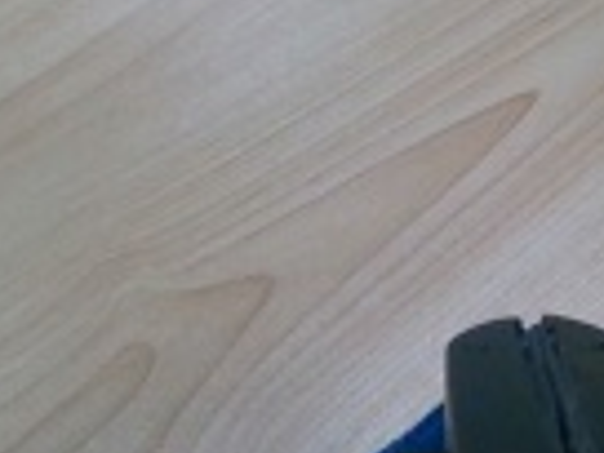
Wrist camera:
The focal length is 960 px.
depth of the spot at x=170, y=135
[a] 8.3 cm
[b] 12.9 cm
[c] 20.0 cm
Answer: [c]
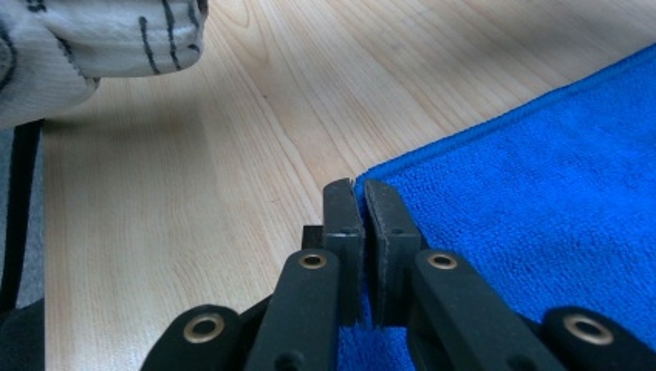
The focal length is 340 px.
depth of the spot at x=641, y=184
[a] 12.4 cm
[b] 8.5 cm
Answer: [a]
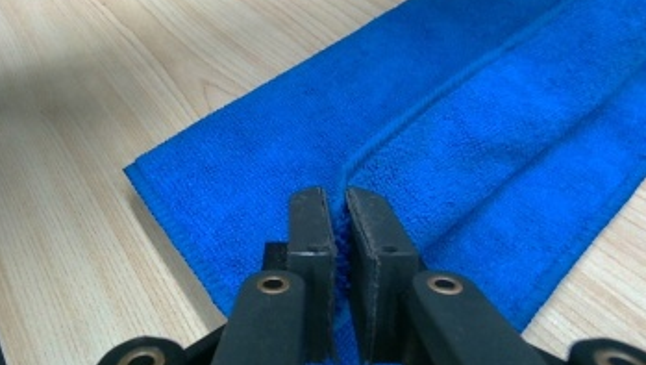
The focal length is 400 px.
depth of the spot at x=119, y=32
[a] 2.3 cm
[b] 24.3 cm
[c] 11.2 cm
[d] 5.1 cm
Answer: [b]
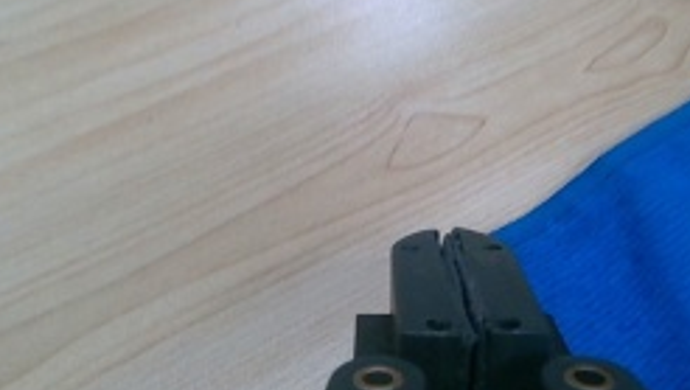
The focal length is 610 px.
depth of the spot at x=88, y=276
[a] 14.2 cm
[b] 29.9 cm
Answer: [a]
